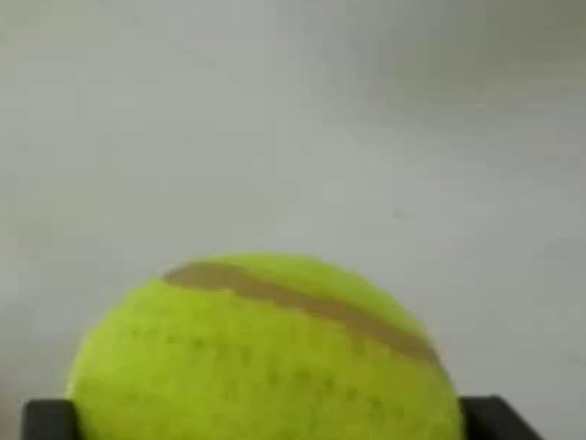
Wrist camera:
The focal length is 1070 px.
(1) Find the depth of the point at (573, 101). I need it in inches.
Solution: 8.6 in or so.
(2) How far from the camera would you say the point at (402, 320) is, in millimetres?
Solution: That's 161 mm.
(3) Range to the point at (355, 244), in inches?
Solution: It's roughly 10.2 in from the lens.
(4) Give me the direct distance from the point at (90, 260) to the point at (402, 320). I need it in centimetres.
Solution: Approximately 12.3 cm.
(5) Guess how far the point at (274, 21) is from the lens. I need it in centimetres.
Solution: It's 20.0 cm away.
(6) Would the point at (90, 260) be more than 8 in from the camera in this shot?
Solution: Yes
